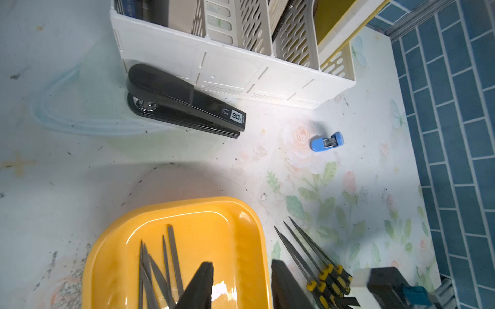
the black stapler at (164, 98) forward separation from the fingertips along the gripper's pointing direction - 14 centimetres
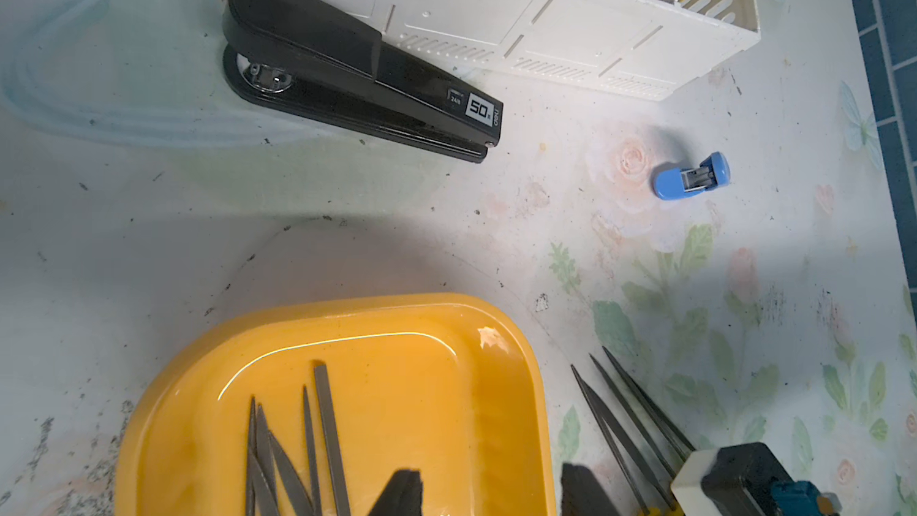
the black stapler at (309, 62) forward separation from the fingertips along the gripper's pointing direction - 14 centimetres
